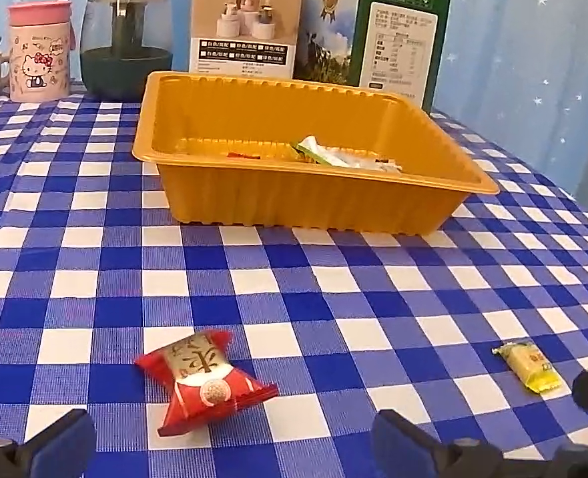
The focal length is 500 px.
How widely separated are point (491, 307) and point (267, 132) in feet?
0.94

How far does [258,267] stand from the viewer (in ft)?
1.08

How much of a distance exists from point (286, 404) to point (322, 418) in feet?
0.06

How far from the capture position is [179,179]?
0.33 meters

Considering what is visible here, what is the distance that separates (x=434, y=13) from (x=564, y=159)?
0.65 m

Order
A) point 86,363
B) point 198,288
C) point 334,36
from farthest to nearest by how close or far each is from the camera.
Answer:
1. point 334,36
2. point 198,288
3. point 86,363

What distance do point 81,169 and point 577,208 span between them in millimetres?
562

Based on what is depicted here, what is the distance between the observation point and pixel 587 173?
1033 mm

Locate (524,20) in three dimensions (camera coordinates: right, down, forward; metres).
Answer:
(0.461, -0.437, 0.843)

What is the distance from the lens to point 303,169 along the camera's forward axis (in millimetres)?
326

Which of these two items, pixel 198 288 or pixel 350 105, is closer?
pixel 198 288

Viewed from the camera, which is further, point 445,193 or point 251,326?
point 445,193

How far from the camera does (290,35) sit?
23.56 inches

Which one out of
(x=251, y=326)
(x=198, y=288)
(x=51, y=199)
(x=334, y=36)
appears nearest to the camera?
(x=251, y=326)

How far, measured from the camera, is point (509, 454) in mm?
224

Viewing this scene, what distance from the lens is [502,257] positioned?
406 mm

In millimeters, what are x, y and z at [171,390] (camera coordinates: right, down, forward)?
(-53, 65, 205)

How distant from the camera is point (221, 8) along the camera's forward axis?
564 mm

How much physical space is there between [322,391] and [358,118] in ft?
1.14

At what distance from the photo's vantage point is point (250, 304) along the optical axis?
0.969 feet

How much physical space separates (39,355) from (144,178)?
216 millimetres

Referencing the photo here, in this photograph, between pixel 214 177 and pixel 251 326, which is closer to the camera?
pixel 251 326

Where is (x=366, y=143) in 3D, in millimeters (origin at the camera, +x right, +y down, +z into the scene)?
(80, -104, 534)
